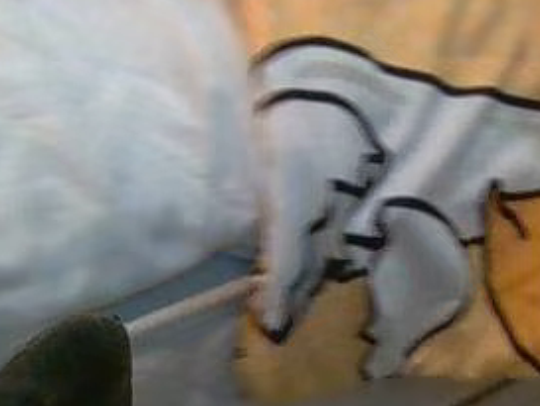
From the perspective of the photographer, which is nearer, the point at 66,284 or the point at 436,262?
the point at 66,284

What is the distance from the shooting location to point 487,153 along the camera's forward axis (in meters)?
0.49

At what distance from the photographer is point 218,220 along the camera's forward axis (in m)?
0.40

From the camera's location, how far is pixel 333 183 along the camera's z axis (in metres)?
0.42

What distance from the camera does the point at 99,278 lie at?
0.37 m

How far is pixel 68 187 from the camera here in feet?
1.20

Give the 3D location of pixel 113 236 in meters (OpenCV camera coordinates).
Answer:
(-0.071, 0.016, 0.373)

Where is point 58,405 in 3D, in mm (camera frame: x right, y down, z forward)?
(-21, 20, 78)

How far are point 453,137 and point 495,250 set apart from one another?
0.08 meters

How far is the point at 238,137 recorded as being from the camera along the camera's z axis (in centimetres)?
41.0

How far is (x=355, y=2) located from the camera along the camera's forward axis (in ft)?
1.49

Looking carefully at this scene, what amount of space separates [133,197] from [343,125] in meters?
0.12

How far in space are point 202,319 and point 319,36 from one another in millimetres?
161

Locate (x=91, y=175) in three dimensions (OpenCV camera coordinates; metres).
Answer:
(-0.080, -0.012, 0.371)

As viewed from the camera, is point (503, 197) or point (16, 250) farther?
point (503, 197)

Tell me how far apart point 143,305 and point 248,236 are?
63mm

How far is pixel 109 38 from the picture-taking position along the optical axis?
41.8 cm

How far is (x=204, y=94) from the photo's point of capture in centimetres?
41.3

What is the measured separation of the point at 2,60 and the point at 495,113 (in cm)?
27.9

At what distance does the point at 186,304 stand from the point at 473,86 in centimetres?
21.3
